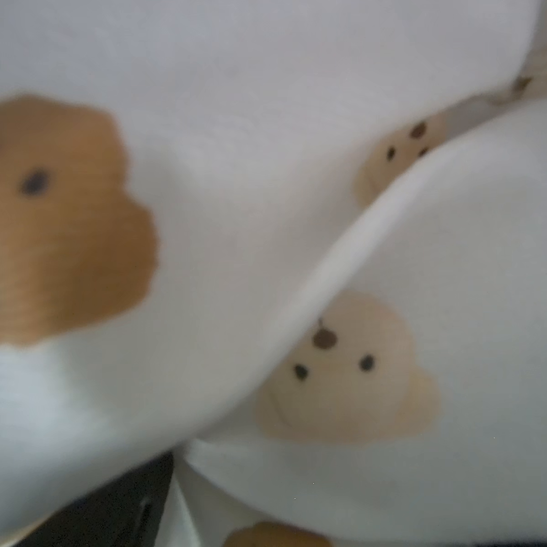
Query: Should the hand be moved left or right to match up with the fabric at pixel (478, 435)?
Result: right
